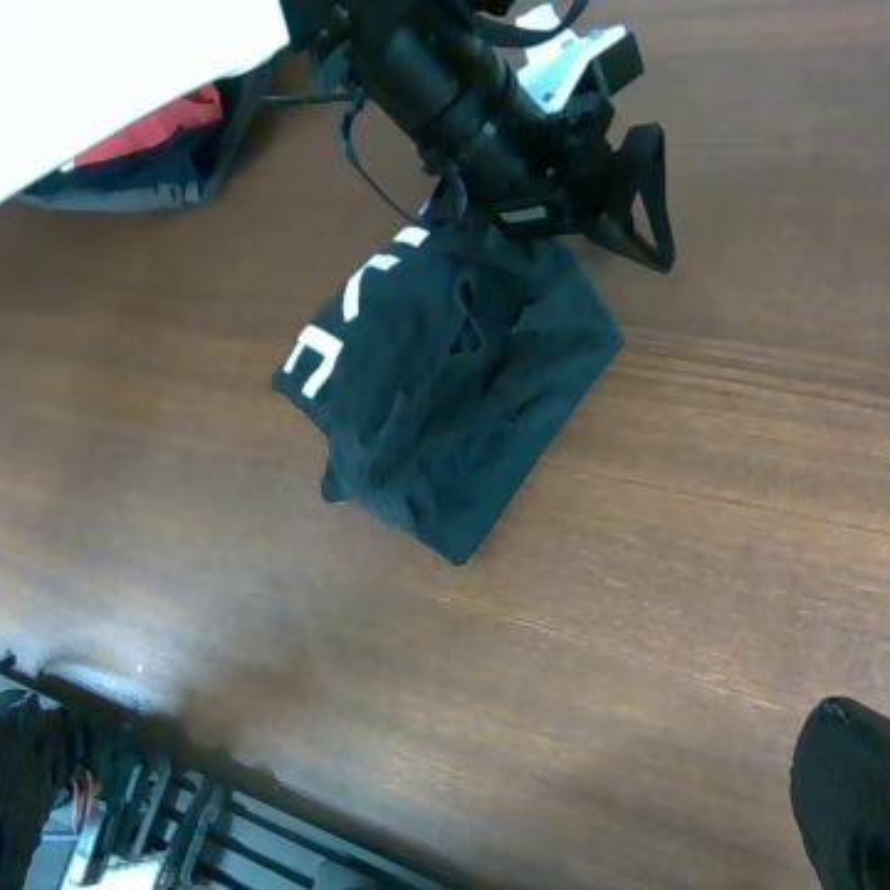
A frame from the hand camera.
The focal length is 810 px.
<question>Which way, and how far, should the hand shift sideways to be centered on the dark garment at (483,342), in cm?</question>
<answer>right: 3.5cm</answer>
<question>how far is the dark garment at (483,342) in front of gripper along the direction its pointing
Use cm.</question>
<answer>approx. 42.3cm</answer>
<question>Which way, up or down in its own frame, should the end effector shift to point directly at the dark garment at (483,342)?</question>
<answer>down</answer>
